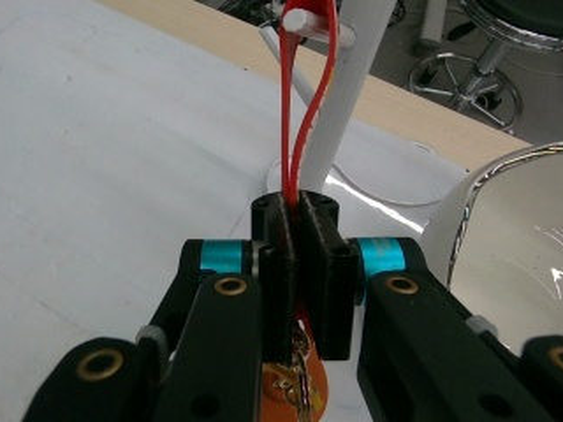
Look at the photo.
1. Which of the spot at pixel (546, 319) and the spot at pixel (482, 129) is the camera farther from?
the spot at pixel (482, 129)
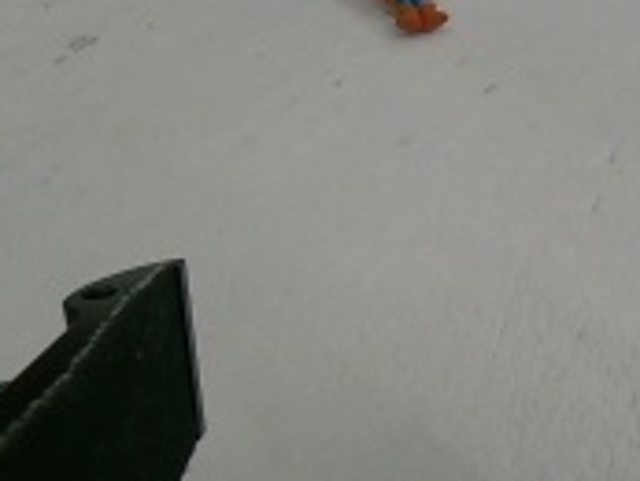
2. Which of the spot at pixel (549, 53) and the spot at pixel (220, 456) is the camera farther from?
the spot at pixel (549, 53)
